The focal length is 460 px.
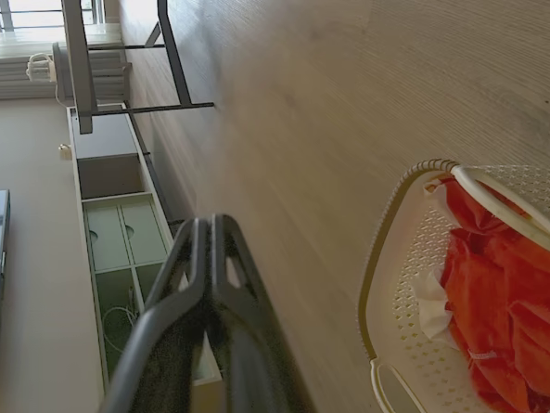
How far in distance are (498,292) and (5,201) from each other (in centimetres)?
240.3

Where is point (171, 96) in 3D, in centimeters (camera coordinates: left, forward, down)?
(48.8, 211.4, -52.2)

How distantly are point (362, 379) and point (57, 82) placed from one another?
109.42 inches

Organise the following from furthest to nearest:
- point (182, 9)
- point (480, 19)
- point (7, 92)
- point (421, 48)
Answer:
point (7, 92), point (182, 9), point (421, 48), point (480, 19)

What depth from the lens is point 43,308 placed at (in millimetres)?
1937

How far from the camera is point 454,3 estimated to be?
586 mm

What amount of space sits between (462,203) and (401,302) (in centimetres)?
15.5

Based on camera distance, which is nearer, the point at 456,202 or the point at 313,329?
the point at 456,202

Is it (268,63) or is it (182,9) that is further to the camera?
(182,9)

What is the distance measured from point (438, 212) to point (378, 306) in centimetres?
15.0

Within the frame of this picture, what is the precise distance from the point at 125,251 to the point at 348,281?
1.058 m

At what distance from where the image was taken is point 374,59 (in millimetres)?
750

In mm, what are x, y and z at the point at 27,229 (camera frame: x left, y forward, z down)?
(1282, 2275, 130)

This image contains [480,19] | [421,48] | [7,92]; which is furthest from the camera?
[7,92]

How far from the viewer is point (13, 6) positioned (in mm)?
3148

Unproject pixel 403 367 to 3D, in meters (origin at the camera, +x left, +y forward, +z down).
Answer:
(-0.151, 0.602, 0.189)

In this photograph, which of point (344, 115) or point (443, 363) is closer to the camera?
point (443, 363)

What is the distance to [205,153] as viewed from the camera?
5.668 ft

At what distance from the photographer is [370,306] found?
22.55 inches

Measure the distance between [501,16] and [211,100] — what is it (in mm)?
1151

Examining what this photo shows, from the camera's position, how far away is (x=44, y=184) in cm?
256.8

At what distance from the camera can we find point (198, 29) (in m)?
1.602

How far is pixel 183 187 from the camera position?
2.125 meters
